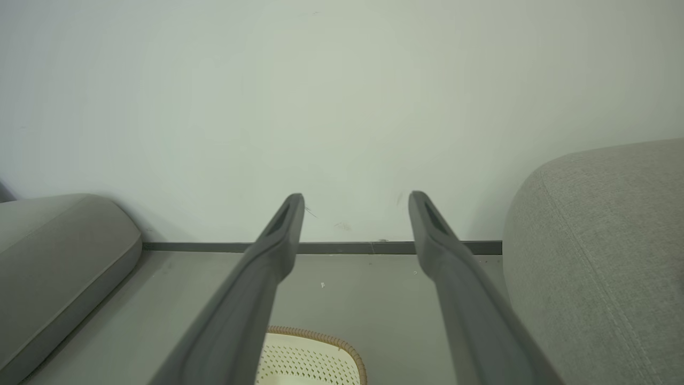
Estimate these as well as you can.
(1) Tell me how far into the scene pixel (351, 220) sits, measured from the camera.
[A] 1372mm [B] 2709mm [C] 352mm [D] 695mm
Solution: D
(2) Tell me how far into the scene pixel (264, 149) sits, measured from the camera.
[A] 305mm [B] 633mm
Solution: B
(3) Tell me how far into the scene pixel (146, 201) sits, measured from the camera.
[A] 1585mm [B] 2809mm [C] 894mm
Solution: C
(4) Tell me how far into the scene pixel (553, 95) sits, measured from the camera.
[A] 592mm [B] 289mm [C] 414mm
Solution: C
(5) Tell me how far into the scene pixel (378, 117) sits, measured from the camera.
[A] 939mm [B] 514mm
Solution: B
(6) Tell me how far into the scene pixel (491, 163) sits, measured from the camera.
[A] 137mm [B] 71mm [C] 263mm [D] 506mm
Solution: D
